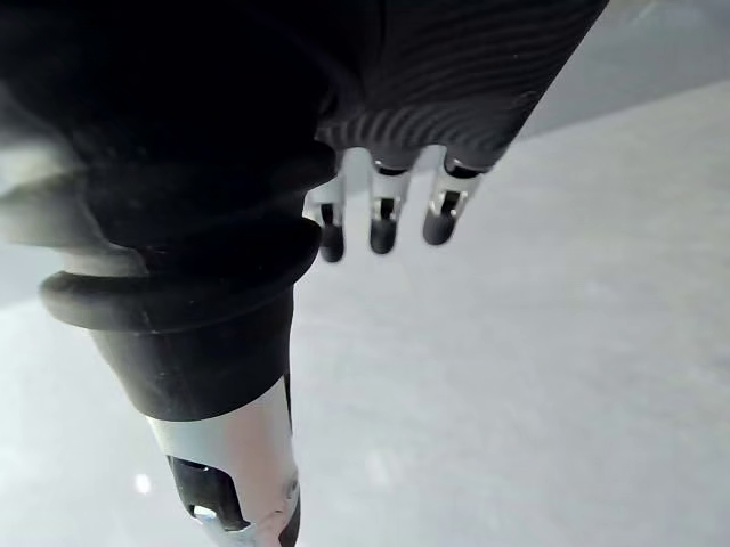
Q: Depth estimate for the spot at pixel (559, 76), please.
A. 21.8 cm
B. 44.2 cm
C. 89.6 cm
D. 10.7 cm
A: B
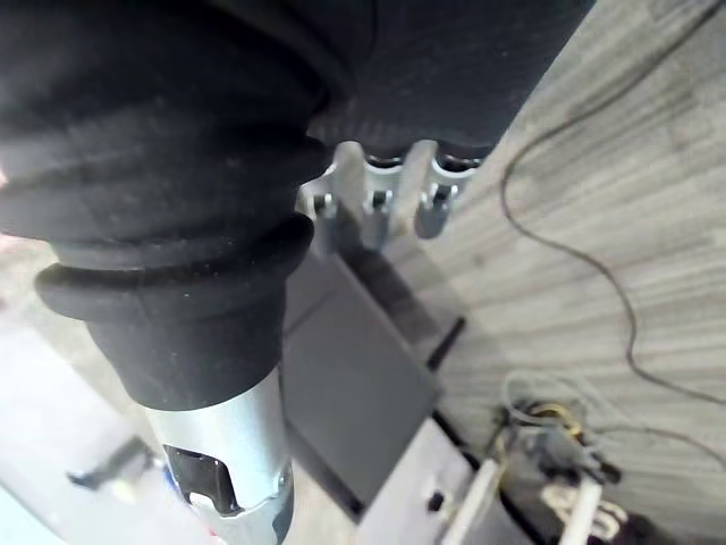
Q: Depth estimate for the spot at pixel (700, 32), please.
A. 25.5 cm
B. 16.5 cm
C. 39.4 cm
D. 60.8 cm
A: C
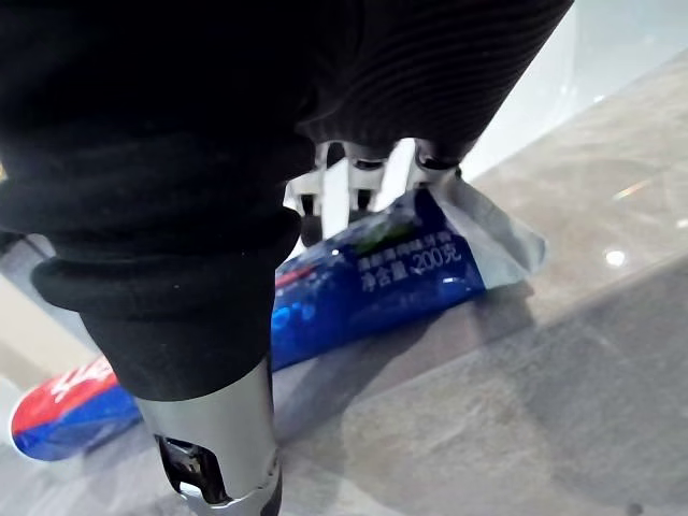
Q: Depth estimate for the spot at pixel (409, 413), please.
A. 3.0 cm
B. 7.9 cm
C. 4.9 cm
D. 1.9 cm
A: B
